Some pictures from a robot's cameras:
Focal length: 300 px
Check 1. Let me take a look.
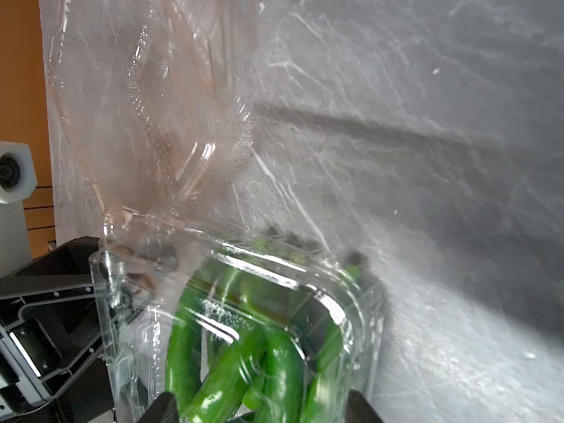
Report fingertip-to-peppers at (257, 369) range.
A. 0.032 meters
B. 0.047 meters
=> B
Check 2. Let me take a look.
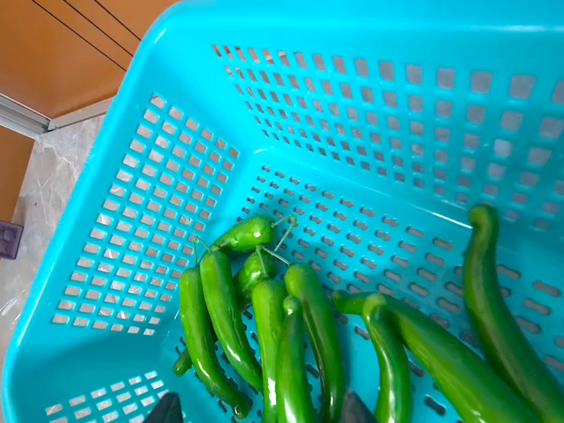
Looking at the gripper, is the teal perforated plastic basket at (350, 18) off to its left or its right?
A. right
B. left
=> A
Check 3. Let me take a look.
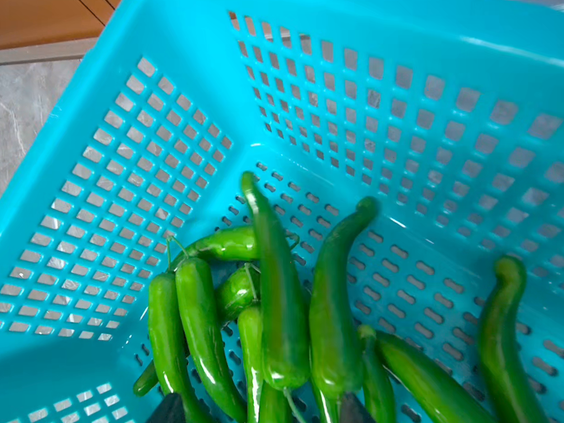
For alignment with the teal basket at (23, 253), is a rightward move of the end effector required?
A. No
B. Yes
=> A
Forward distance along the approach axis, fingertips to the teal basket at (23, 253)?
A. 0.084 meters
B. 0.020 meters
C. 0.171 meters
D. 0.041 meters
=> A
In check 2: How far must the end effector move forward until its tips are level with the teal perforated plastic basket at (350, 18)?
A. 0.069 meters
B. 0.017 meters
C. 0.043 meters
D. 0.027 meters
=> A
